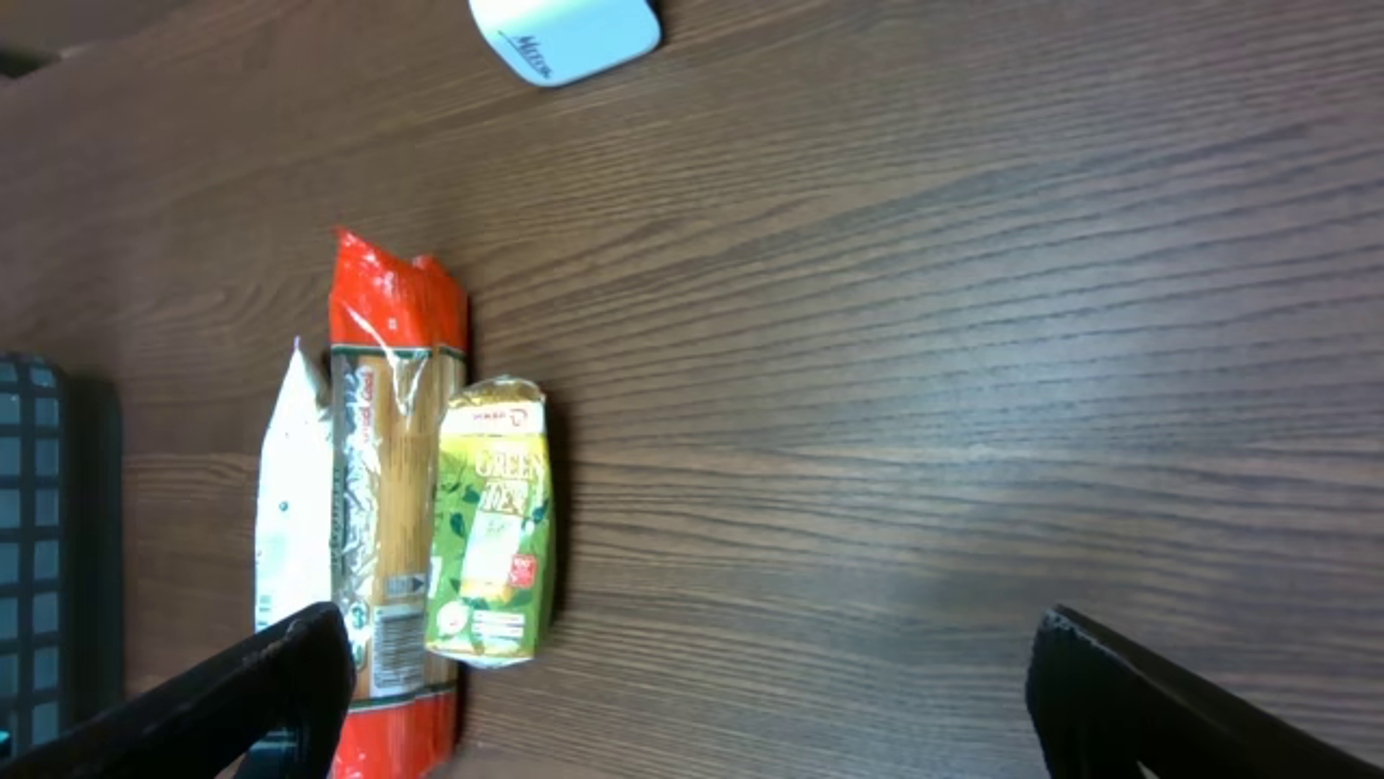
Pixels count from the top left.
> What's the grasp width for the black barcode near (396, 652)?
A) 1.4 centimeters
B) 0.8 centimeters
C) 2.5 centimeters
C) 2.5 centimeters
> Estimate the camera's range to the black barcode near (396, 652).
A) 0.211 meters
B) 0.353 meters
B) 0.353 meters
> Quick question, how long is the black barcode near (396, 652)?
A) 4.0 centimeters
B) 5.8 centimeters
A) 4.0 centimeters
